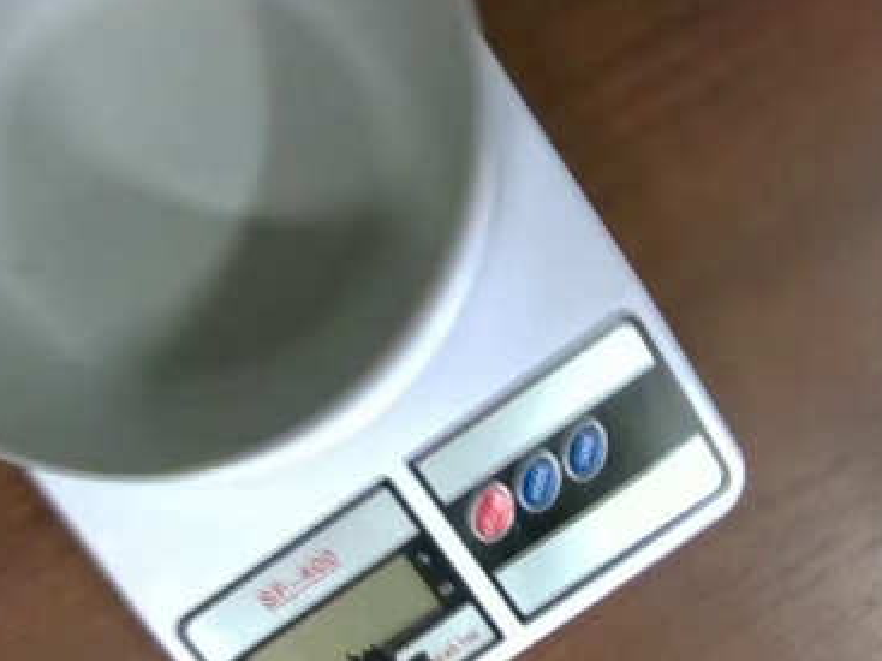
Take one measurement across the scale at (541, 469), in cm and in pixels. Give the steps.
Physical size ~ 15.3 cm
Edges: (152, 633), (631, 270)
Size in the image = sqrt((631 - 152)**2 + (633 - 270)**2) = 601 px
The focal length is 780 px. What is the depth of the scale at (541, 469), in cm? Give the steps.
Depth = focal length * physical size / size in the image = 780 * 15.3 / 601 = 19.9 cm
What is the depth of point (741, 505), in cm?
22.4
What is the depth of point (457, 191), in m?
0.135
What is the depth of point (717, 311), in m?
0.218
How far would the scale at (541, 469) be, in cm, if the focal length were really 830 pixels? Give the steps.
Depth = focal length * physical size / size in the image = 830 * 15.3 / 601 = 21.1 cm
